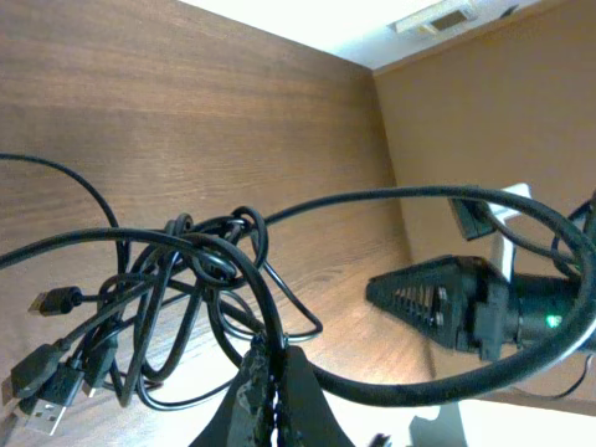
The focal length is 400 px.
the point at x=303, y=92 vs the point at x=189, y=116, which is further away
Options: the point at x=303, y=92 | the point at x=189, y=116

the point at x=303, y=92

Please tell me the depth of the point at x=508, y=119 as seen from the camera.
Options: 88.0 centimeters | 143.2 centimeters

88.0 centimeters

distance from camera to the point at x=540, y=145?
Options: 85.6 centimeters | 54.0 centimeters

85.6 centimeters

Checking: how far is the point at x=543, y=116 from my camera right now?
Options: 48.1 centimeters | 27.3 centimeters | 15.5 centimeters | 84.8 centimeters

84.8 centimeters

